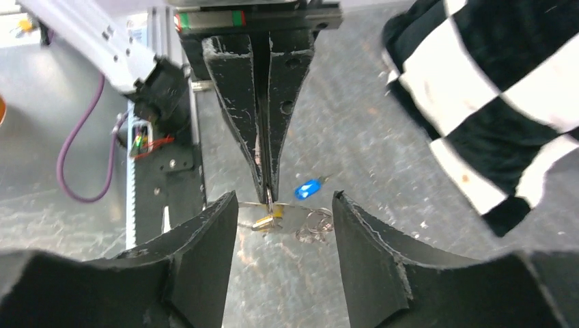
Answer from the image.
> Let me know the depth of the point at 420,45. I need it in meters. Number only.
0.526
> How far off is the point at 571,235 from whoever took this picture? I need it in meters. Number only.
0.492
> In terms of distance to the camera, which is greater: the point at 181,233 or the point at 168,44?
point at 168,44
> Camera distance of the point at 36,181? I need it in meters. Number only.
0.498
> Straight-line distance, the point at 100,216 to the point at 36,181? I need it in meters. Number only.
0.135
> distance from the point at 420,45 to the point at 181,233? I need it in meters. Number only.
0.563
